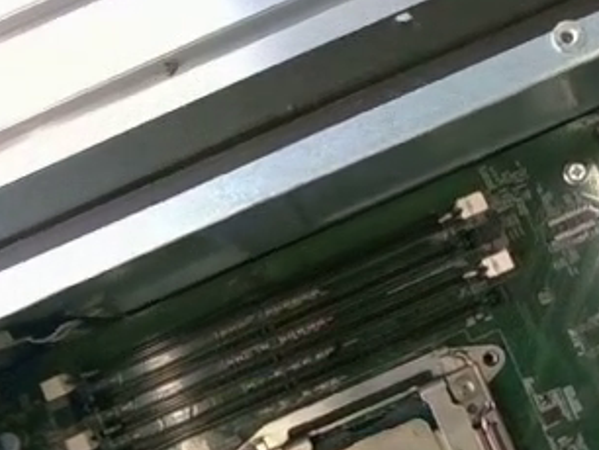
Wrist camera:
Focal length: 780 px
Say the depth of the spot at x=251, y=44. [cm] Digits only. 30
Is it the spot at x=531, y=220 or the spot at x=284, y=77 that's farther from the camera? spot at x=531, y=220
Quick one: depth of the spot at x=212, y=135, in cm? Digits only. 12
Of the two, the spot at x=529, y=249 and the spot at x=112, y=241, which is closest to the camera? spot at x=112, y=241
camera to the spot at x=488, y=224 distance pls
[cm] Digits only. 25
